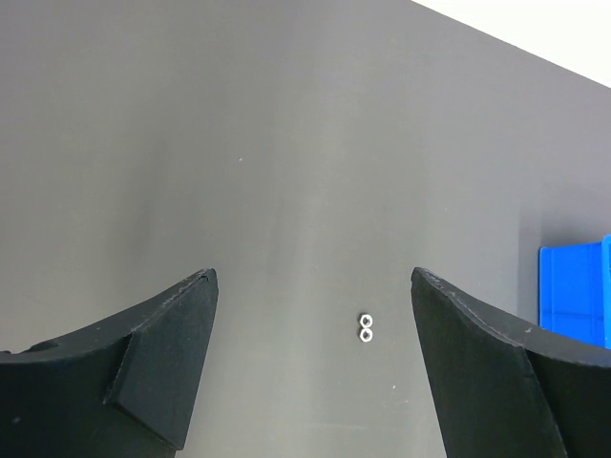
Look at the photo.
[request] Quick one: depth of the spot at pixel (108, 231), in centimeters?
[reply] 32.6cm
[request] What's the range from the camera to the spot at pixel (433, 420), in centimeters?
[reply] 40.0cm
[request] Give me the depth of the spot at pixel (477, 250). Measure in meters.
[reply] 0.453m
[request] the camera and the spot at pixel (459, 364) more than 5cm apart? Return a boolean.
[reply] true
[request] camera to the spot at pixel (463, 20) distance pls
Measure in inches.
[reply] 19.8in
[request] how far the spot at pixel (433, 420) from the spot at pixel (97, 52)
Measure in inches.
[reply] 19.8in
